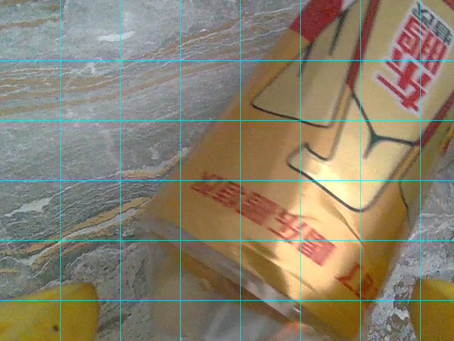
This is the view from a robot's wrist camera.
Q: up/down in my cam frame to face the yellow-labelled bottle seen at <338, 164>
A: up
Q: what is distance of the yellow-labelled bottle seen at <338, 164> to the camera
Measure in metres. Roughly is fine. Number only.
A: 0.08
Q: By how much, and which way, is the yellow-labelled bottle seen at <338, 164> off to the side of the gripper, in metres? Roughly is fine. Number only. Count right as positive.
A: 0.02
